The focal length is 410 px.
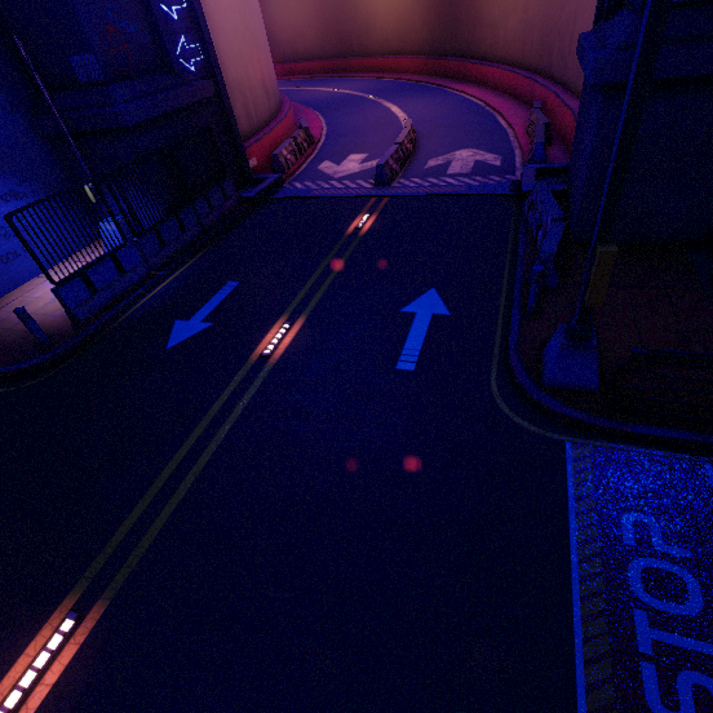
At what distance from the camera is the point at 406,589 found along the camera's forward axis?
5042 millimetres

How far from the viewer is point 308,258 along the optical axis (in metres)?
12.1

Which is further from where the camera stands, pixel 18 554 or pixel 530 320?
pixel 530 320

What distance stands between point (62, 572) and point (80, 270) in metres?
7.60

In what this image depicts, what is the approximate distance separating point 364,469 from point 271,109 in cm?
2205

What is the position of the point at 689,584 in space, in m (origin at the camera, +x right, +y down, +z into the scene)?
(3.76, 2.58, 4.60)

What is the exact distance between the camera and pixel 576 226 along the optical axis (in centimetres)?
991

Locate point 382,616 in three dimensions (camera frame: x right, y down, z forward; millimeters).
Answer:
(313, 3033, 4867)

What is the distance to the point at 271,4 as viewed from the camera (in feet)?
148

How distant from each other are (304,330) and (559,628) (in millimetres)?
6989

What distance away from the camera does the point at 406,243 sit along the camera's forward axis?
1195cm

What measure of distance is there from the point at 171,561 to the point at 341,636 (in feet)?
8.55

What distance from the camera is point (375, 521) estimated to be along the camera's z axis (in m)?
5.76

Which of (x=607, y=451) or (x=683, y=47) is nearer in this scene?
(x=607, y=451)

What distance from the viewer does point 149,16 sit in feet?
42.0

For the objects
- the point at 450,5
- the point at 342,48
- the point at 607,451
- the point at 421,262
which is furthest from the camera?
the point at 342,48

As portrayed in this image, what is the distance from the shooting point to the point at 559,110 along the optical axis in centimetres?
1702

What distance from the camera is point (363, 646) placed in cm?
468

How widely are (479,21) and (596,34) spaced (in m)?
23.4

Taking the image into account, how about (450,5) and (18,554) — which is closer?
(18,554)

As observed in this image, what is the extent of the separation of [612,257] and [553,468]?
3015 millimetres

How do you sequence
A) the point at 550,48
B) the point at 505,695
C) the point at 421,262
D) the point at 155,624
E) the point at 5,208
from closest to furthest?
1. the point at 505,695
2. the point at 155,624
3. the point at 421,262
4. the point at 5,208
5. the point at 550,48

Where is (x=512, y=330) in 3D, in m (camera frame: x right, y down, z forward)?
(3.07, -0.53, 8.05)
